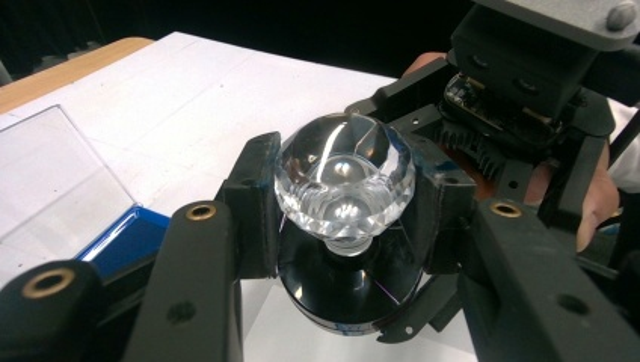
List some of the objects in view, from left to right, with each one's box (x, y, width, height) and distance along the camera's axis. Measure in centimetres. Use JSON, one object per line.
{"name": "clear plastic box", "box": [0, 106, 169, 181], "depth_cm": 26.1}
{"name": "black shiny disc", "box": [278, 220, 143, 115], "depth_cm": 11.0}

